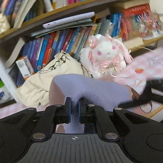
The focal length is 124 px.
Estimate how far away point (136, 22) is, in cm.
58.2
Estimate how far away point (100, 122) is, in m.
0.072
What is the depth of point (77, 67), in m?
0.535
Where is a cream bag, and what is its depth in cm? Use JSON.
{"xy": [48, 77], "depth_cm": 53.7}
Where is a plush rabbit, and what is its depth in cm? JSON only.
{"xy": [106, 58], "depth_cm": 47.5}
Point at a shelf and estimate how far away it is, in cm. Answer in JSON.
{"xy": [68, 7], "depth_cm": 46.2}
